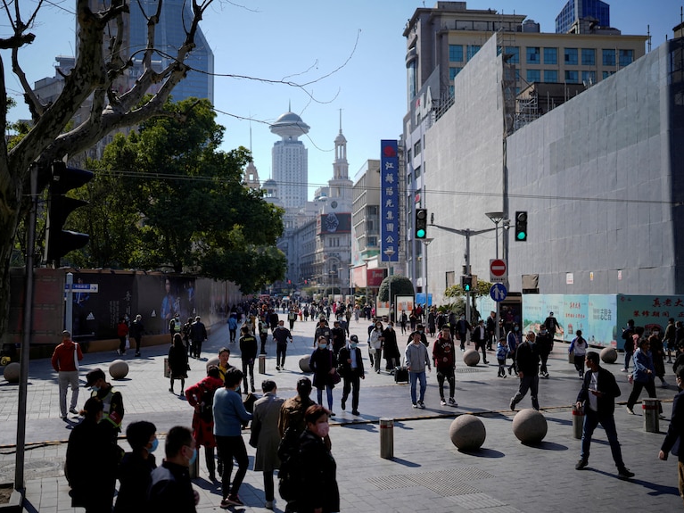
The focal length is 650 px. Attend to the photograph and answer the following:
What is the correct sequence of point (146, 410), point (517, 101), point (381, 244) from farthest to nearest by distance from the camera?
1. point (381, 244)
2. point (517, 101)
3. point (146, 410)

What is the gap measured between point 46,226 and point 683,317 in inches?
1012

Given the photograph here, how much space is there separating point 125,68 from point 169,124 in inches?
1198

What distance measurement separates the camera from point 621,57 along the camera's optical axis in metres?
72.3

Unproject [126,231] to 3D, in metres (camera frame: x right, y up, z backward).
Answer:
(-12.72, 1.47, -38.07)

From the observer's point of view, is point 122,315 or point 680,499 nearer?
point 680,499

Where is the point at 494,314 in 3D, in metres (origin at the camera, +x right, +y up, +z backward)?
(7.75, -2.95, -33.14)

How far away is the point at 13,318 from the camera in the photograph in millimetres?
18264

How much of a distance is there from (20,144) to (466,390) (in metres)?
12.9

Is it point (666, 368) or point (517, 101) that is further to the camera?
point (517, 101)

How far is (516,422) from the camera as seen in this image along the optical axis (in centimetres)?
1086

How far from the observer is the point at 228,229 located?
39668 mm

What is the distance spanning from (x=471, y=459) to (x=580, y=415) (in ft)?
8.47

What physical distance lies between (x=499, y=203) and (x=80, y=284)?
98.9 ft

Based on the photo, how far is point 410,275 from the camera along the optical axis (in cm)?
7609

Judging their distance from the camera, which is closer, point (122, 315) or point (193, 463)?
point (193, 463)

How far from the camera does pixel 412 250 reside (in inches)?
2954

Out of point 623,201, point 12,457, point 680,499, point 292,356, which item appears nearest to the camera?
point 680,499

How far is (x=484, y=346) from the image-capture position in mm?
24141

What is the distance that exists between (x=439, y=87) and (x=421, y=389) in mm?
59994

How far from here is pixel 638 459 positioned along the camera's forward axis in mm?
9781

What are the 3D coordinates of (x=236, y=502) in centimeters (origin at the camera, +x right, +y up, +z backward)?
(-123, -288, -758)

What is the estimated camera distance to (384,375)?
20.3 metres
